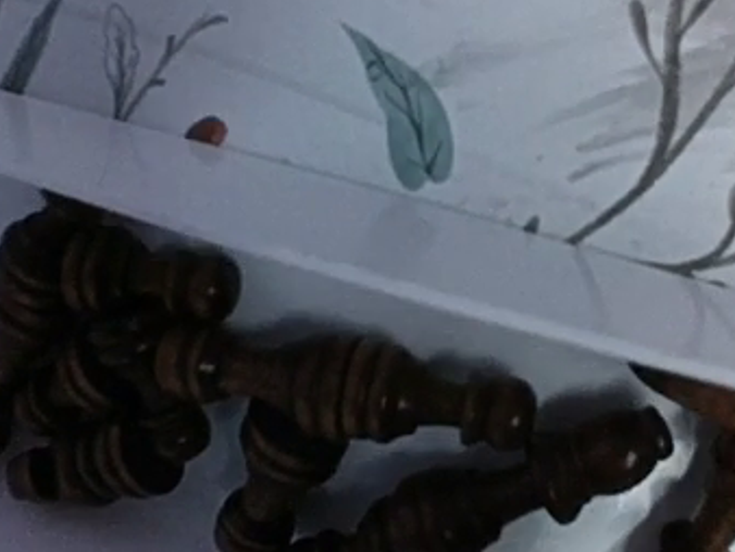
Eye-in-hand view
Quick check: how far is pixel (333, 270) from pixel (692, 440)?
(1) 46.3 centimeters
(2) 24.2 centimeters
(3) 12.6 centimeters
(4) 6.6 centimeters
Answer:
4
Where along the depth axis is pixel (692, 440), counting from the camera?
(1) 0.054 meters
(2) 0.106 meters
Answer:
2
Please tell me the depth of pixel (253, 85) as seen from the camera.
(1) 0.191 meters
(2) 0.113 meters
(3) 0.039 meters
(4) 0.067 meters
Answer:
2
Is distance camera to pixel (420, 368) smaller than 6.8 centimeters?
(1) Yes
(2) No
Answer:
2
